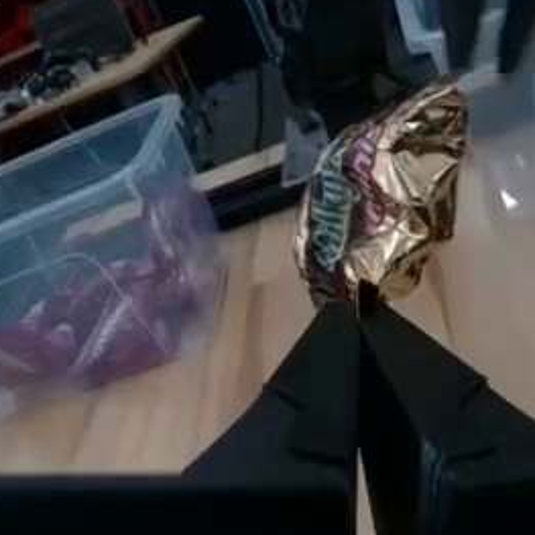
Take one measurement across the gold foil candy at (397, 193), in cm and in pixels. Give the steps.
Actual span ≈ 2.7 cm
Edge pixels: (307, 181), (456, 201)
Span in the image = √((456 - 307)² + (201 - 181)²) = 150 px
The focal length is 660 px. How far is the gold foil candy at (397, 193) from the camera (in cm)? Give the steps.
Depth = focal length · actual span / span in the image = 660 · 2.7 / 150 = 11.9 cm
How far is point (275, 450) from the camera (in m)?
0.06
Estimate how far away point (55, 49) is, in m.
3.03
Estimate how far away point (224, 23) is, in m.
3.52
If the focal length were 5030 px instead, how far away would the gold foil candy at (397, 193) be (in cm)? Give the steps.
Depth = focal length · actual span / span in the image = 5030 · 2.7 / 150 = 90.5 cm
